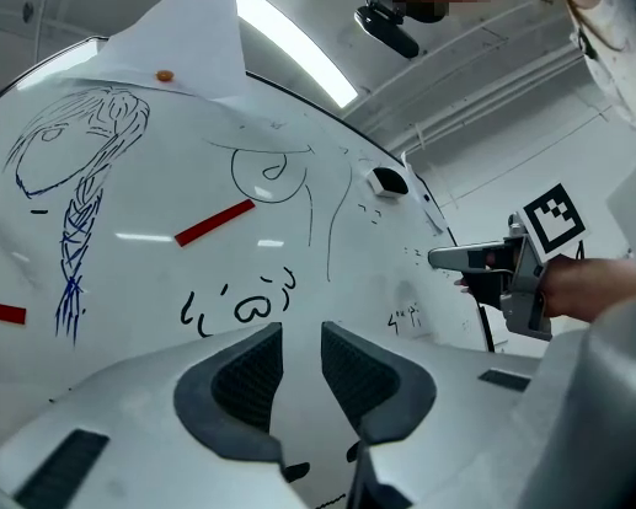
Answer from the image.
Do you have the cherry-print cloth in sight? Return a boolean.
False
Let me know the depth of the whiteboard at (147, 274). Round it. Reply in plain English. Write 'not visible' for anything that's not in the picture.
Roughly 0.10 m from the viewpoint.
